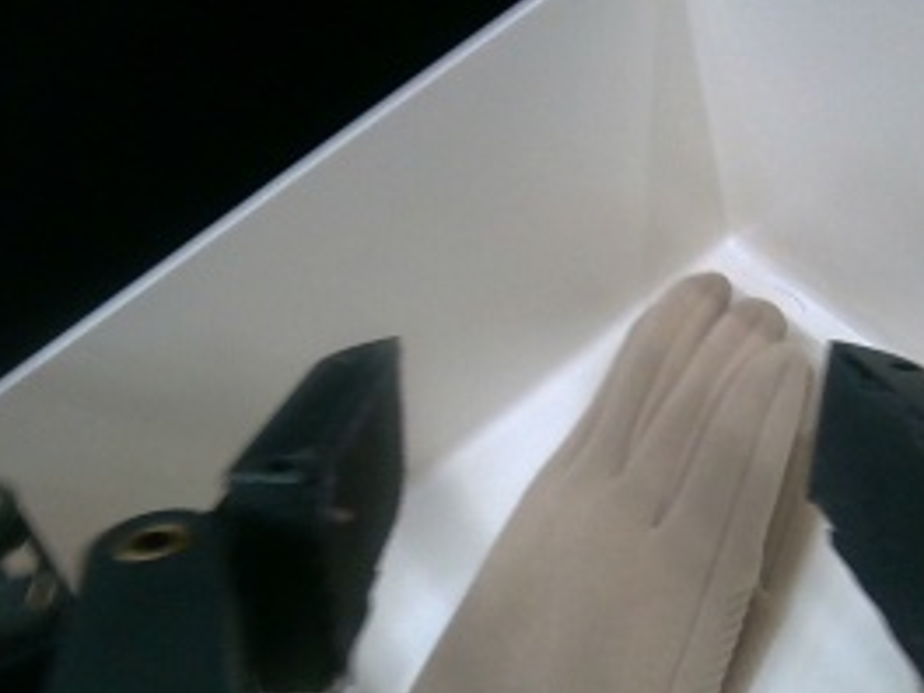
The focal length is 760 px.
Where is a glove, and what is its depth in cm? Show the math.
Location: (652, 537)
Edge pixels: (516, 514), (736, 645)
Size in the image = √((736 − 516)² + (645 − 514)²) = 256 px
Physical size ≈ 7.9 cm
Depth = focal length × physical size / size in the image = 760 × 7.9 / 256 = 23.5 cm
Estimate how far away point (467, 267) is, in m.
0.254
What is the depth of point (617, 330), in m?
0.308
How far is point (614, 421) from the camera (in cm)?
25.4
